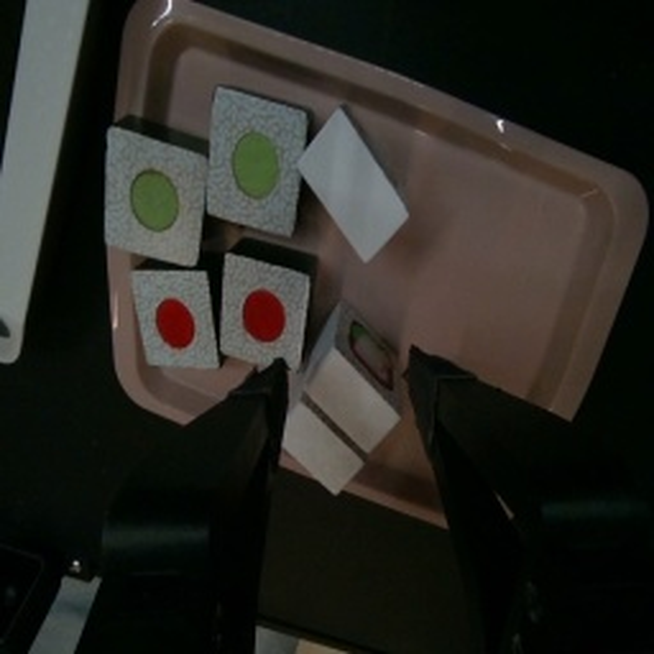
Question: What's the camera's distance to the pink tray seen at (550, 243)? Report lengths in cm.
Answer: Approximately 17.2 cm

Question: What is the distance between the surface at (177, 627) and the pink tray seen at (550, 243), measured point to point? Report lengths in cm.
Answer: Approximately 17.4 cm

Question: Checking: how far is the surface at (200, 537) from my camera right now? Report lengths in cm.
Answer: Approximately 7.0 cm

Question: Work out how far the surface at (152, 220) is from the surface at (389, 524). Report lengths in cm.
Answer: Approximately 18.2 cm

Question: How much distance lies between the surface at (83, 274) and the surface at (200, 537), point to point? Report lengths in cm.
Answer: Approximately 17.7 cm

